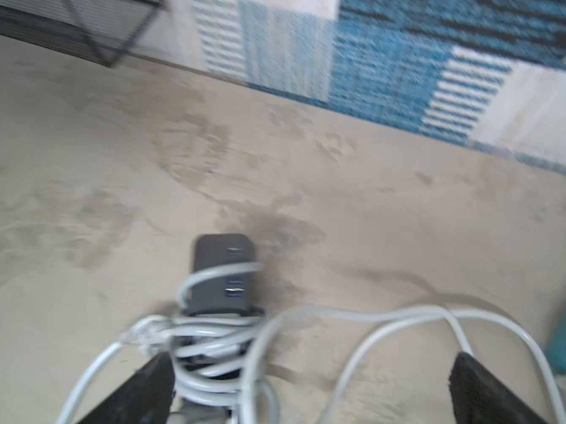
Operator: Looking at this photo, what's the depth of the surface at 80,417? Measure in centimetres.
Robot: About 26 cm
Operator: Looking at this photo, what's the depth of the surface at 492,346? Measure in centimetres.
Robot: About 26 cm
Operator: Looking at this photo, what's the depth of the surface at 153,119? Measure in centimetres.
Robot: About 42 cm
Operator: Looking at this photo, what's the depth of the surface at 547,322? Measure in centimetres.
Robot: About 26 cm
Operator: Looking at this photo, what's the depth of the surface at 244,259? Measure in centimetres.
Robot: About 25 cm
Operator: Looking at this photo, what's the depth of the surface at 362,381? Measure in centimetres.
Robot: About 25 cm
